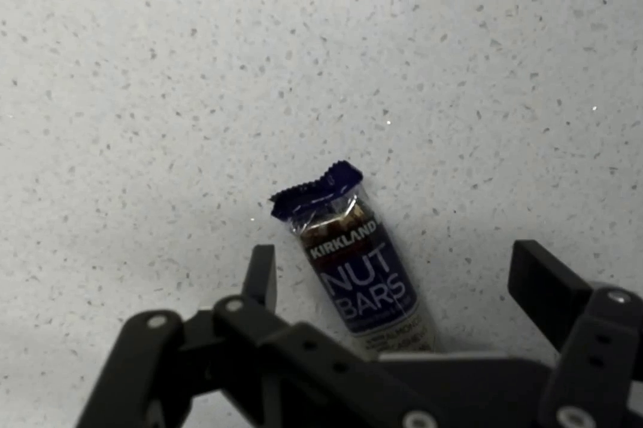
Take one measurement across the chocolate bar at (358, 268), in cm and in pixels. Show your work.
Actual size ~ 3.5 cm
Edges: (323, 287), (395, 250)
Size in pixels = sqrt((395 - 323)**2 + (287 - 250)**2) = 81 px
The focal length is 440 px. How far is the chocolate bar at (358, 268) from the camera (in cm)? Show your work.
Distance from the camera = focal length * actual size / size in pixels = 440 * 3.5 / 81 = 19.0 cm
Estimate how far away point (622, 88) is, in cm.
17.9
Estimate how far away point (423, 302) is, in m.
0.202
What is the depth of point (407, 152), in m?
0.191
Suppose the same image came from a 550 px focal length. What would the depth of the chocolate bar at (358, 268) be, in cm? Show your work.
Distance from the camera = focal length * actual size / size in pixels = 550 * 3.5 / 81 = 23.8 cm
